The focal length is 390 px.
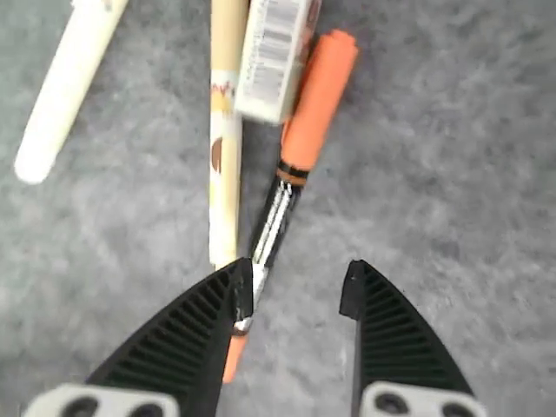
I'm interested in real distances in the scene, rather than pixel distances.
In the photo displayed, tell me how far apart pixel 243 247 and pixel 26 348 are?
11.9 centimetres

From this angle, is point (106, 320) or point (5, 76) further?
point (106, 320)

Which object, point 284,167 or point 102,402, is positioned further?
point 284,167

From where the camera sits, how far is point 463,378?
0.081 metres

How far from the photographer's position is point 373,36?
129 mm

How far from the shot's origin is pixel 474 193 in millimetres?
143

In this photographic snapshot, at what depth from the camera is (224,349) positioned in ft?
0.345

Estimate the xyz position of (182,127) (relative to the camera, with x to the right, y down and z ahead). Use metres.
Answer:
(-0.038, -0.030, 0.144)

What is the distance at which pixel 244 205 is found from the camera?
0.497 feet

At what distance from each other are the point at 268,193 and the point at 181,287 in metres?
0.058

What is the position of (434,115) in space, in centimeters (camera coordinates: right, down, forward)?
(5.1, -3.2, 13.5)

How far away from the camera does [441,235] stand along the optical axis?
0.490ft

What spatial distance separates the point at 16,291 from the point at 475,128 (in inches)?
7.83

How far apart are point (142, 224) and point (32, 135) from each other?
0.050 metres

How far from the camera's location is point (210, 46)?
13.4 centimetres

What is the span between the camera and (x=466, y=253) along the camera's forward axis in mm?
151

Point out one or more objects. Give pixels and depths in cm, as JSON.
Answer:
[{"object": "cream pen", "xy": [228, 130], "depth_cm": 13.4}, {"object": "orange-capped black pen", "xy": [300, 165], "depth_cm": 13.4}, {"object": "barcoded white block", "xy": [273, 56], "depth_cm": 11.3}, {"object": "white pen", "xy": [69, 87], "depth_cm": 13.5}]

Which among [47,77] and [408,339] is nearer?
[408,339]
